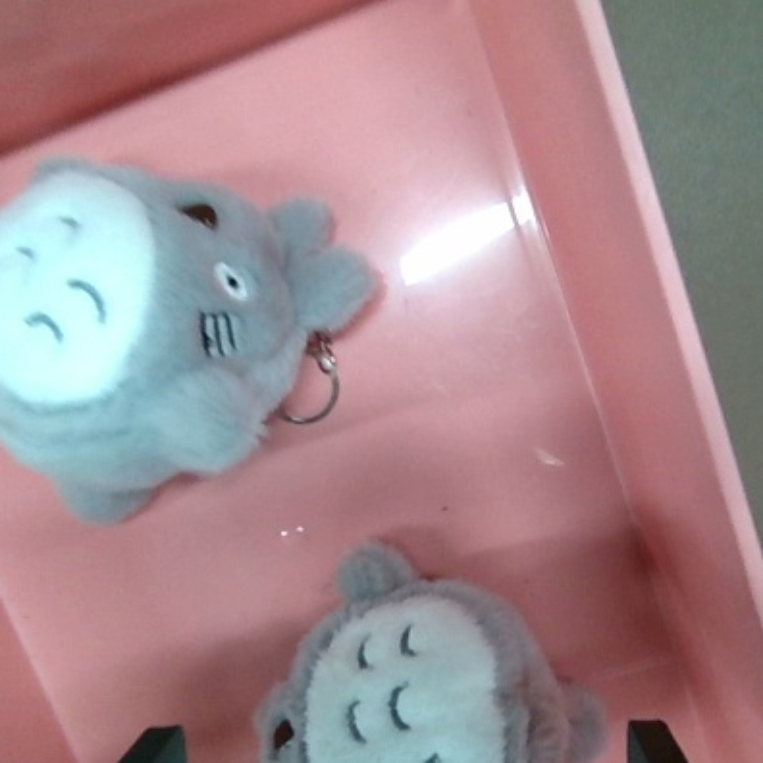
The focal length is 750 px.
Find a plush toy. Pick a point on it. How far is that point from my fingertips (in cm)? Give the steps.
Where the fingertips would meet: at (408, 737), depth ≈ 16.4 cm
Plush toy: at (137, 309), depth ≈ 17.2 cm
Forward = object depth − fingertip depth = 17.2 − 16.4 = 0.8 cm
Right of the fingertips ≈ -6.3 cm
Down from the fingertips ≈ -9.6 cm
Straight-line distance = √(forward² + right² + down²) = √(0.8² + (-6.3)² + (-9.6)²) = 11.5 cm
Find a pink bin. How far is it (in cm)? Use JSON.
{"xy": [526, 434], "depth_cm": 24.3}
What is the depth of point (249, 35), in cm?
21.9
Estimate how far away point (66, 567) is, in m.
0.259
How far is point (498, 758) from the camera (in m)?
0.195
